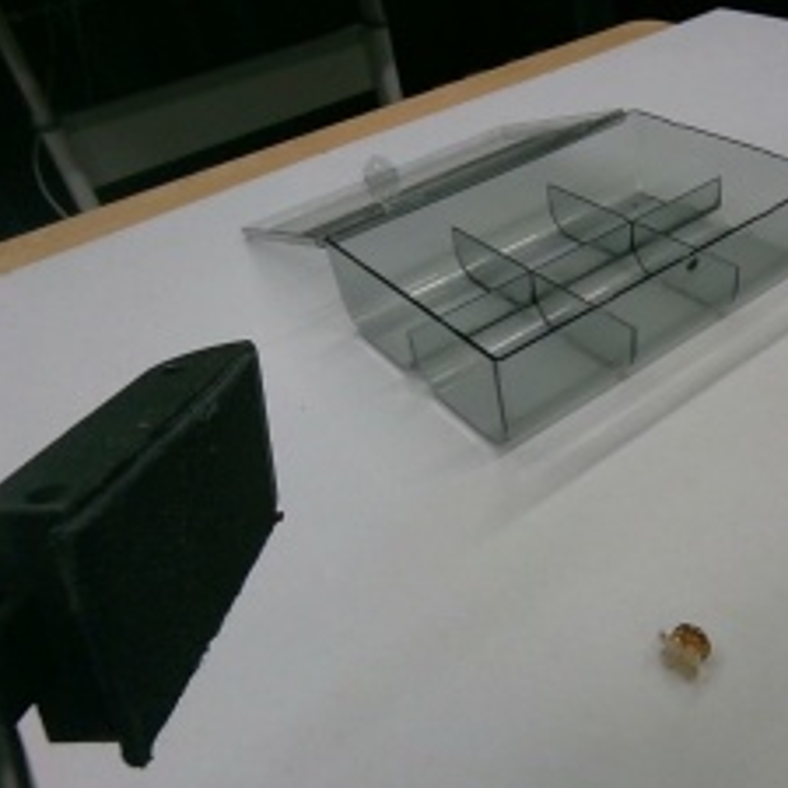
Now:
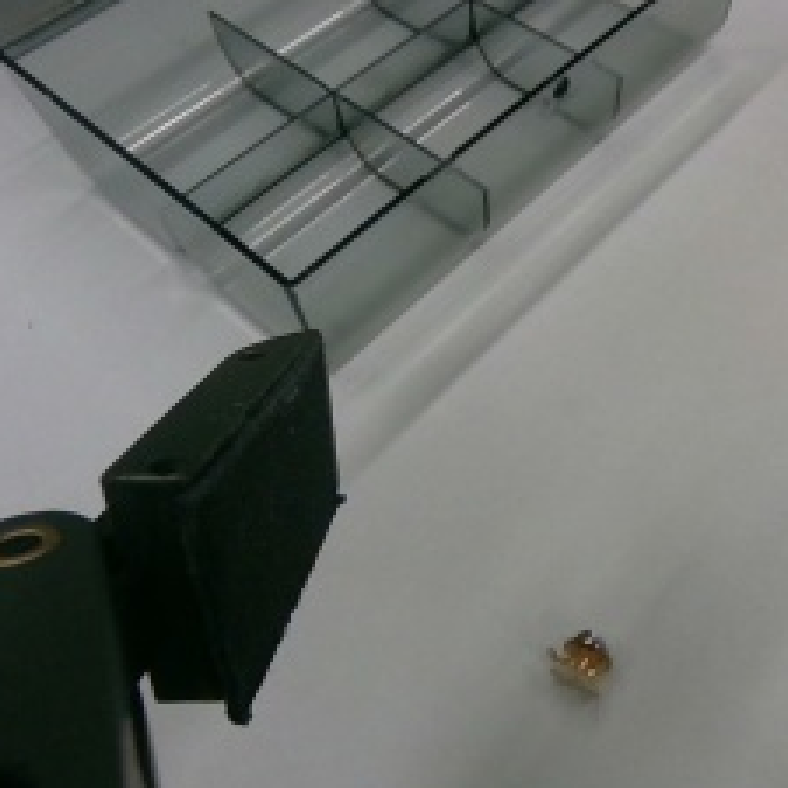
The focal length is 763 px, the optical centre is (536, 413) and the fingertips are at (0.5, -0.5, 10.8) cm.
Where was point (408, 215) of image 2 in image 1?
[572, 353]
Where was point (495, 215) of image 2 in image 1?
[639, 356]
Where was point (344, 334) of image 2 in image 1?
[525, 422]
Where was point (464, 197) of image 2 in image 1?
[616, 339]
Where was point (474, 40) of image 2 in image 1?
[632, 251]
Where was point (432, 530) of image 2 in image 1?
[572, 554]
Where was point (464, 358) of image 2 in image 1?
[607, 449]
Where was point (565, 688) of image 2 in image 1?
[668, 670]
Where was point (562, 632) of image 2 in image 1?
[670, 623]
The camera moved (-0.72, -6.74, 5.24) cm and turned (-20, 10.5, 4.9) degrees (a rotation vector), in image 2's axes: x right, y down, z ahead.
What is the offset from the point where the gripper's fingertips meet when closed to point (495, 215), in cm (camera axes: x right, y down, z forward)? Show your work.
In image 1: (639, 356)
Lens distortion: small
Corrected for the turn = (639, 356) rotated by (20, -10.5, -4.9) degrees = (482, 67)
Disparity in y = 67 − 215 = -148 px
Pixels from centre = 67 − 413 = -346 px
Depth = (focal length × move down − pixels from centre × move ahead) / disparity = (763 × (-6.74) − (-346) × 5.24) / (-148) = (-5142.62 − (-1813.04)) / (-148) = -3329.58 / (-148) = 22.5 cm
Right of the camera = (x − centre x) × depth / focal length = (495 − 536) × 22.5 / 763 = -1.2 cm
Down from the camera = (y − centre y) × depth / focal length = (215 − 413) × 22.5 / 763 = -5.8 cm
Offset = (right, down, depth) − fingertips = (-1.2, -5.8, 22.5) − (0.5, -0.5, 10.8) = (-1.7, -5.3, 11.7) cm
Would the fingertips close on that exact spot? no
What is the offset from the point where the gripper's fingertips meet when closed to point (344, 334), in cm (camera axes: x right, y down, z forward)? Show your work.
In image 1: (525, 422)
Lens distortion: small
Corrected for the turn = (525, 422) rotated by (20, -10.5, -4.9) degrees = (366, 150)
Disparity in y = 150 − 334 = -184 px
Pixels from centre = 150 − 413 = -263 px
Depth = (focal length × move down − pixels from centre × move ahead) / disparity = (763 × (-6.74) − (-263) × 5.24) / (-184) = (-5142.62 − (-1378.12)) / (-184) = -3764.5 / (-184) = 20.5 cm
Right of the camera = (x − centre x) × depth / focal length = (344 − 536) × 20.5 / 763 = -5.2 cm
Down from the camera = (y − centre y) × depth / focal length = (334 − 413) × 20.5 / 763 = -2.1 cm
Offset = (right, down, depth) − fingertips = (-5.2, -2.1, 20.5) − (0.5, -0.5, 10.8) = (-5.7, -1.6, 9.7) cm
Would the fingertips close on that exact spot? no
